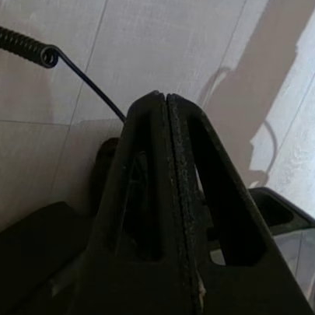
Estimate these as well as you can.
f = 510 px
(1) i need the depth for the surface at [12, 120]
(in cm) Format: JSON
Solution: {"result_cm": 59.7}
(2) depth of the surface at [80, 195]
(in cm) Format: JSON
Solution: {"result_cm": 70.4}
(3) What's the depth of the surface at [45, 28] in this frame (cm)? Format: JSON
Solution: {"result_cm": 55.7}
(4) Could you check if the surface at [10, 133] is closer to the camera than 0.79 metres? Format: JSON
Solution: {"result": true}
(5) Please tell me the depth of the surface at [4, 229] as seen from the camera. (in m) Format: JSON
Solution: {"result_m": 0.674}
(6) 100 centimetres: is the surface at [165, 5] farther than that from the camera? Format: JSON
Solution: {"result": false}
